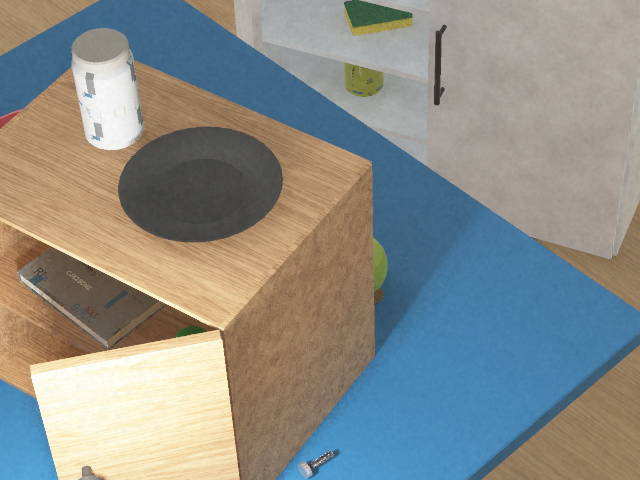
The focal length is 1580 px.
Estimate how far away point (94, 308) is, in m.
1.699
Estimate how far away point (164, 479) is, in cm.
161.9
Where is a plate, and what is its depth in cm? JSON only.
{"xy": [200, 184], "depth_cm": 162.0}
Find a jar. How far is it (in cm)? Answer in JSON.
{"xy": [107, 89], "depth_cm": 159.8}
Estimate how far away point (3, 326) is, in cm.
183.7
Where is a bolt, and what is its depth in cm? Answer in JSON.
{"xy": [312, 465], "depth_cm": 174.8}
